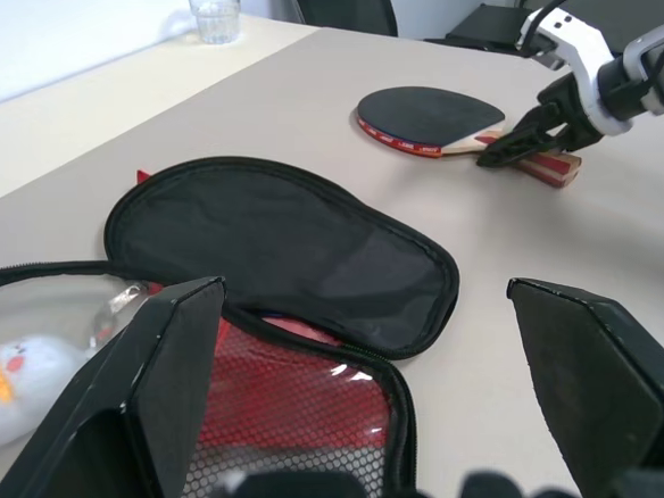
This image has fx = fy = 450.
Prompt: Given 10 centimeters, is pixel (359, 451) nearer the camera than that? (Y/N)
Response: N.

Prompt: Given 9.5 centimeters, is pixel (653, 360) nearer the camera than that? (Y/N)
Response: Y.

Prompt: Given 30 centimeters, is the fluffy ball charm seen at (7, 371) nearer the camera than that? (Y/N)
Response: Y.

